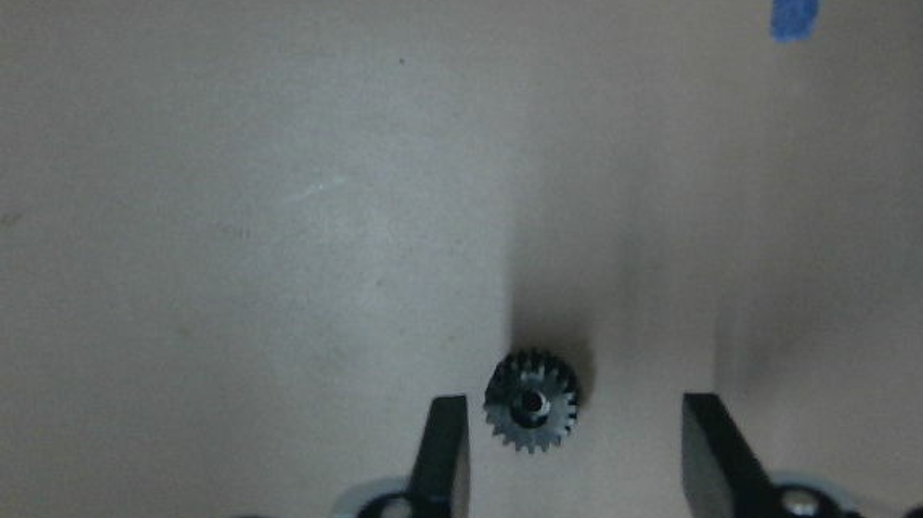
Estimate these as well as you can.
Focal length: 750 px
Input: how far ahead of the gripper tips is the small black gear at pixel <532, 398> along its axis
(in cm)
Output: 1.1 cm.
